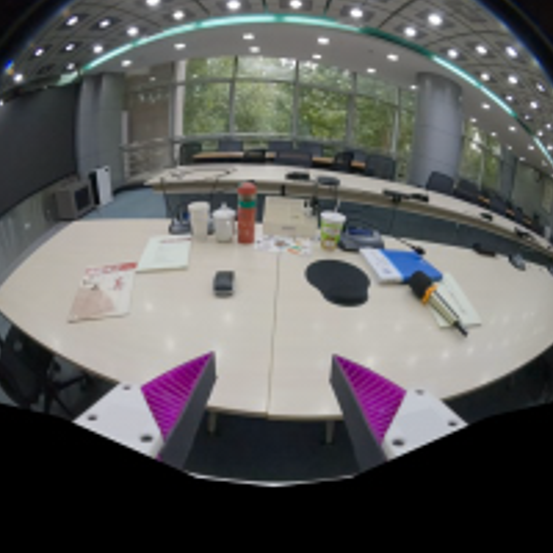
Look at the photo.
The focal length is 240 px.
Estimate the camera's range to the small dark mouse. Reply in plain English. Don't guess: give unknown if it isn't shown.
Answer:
From where the picture was taken, the small dark mouse is about 0.648 m away.
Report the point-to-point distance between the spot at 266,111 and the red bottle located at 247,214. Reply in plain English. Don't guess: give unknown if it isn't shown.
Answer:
The 3D distance between the spot at 266,111 and the red bottle located at 247,214 comes to 5.037 m.
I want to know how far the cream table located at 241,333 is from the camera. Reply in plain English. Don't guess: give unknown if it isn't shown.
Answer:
The cream table located at 241,333 is at a depth of 0.537 m.
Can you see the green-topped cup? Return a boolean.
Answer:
true
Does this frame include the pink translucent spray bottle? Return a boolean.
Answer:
false
